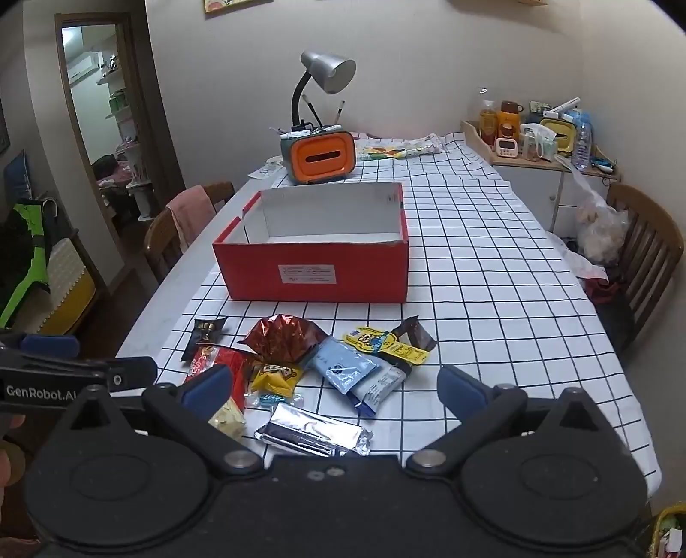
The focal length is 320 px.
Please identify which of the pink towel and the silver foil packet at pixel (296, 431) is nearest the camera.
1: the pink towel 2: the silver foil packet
2
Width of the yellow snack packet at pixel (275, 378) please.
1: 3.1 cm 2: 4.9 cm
2
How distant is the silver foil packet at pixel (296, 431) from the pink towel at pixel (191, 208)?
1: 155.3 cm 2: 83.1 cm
2
